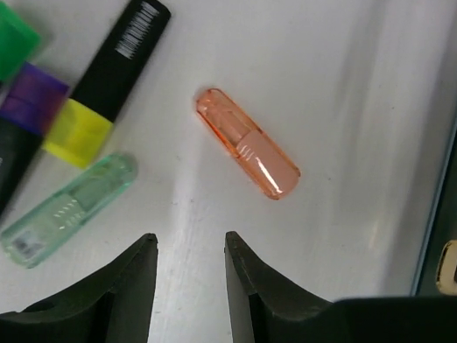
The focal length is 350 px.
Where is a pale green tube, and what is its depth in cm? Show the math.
Position in the image: (46, 227)
Edge pixels: (10, 256), (134, 161)
Size in the image = sqrt((134 - 10)^2 + (256 - 161)^2) = 156 px
True size: about 8.8 cm
Distance = focal length * true size / size in the image = 350 * 8.8 / 156 = 19.7 cm
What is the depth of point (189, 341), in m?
0.240
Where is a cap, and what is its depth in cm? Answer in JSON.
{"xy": [0, 42], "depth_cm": 17.6}
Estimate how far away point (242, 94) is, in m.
0.223
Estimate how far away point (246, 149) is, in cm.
21.7
